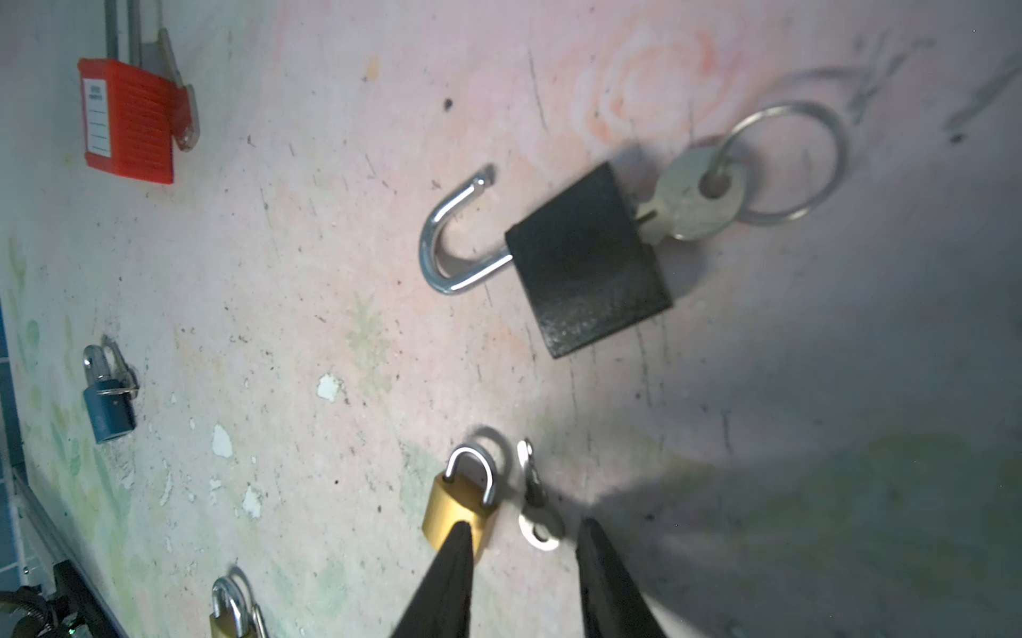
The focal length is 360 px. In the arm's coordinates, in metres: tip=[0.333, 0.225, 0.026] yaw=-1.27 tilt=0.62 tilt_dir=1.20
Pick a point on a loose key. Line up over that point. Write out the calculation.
Loose key: at (534, 508)
Spot straight below the gripper: (534, 517)
Gap right in the picture ≈ 0.001 m
Gap up in the picture ≈ 0.002 m
Picture right, in the arm's axes = (cos(yaw), sin(yaw)) = (cos(-1.27), sin(-1.27)) = (0.296, -0.955)
Picture up, in the arm's axes = (-sin(yaw), cos(yaw)) = (0.955, 0.296)
Move = gap right · picture right + gap up · picture up = 0.001 · (0.296, -0.955) + 0.002 · (0.955, 0.296) = (0.002, 0.000) m
Goal = tip + move = (0.333, 0.225) + (0.002, 0.000) = (0.335, 0.225) m
Distance to move = √(0.002² + 0.000²) = 0.002 m
Already lined up (within 0.02 m)? 0.002 < 0.02, so yes
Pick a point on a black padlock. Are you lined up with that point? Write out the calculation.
Black padlock: at (588, 259)
Spot straight below the gripper: (534, 517)
Gap right in the picture ≈ 0.020 m
Gap up in the picture ≈ 0.066 m
Picture right, in the arm's axes = (cos(yaw), sin(yaw)) = (cos(-1.27), sin(-1.27)) = (0.296, -0.955)
Picture up, in the arm's axes = (-sin(yaw), cos(yaw)) = (0.955, 0.296)
Move = gap right · picture right + gap up · picture up = 0.020 · (0.296, -0.955) + 0.066 · (0.955, 0.296) = (0.069, 0.000) m
Goal = tip + move = (0.333, 0.225) + (0.069, 0.000) = (0.402, 0.225) m
Distance to move = √(0.069² + 0.000²) = 0.069 m
Lined up (within 0.02 m)? 0.069 ≥ 0.02, so no
